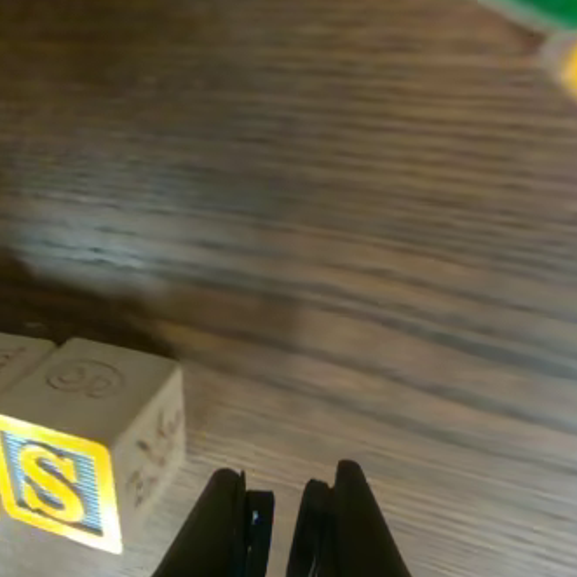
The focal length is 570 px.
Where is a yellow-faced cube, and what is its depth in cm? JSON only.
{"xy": [86, 424], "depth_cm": 11.0}
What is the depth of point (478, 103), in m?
0.087
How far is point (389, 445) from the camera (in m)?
0.120
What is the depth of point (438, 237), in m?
0.098
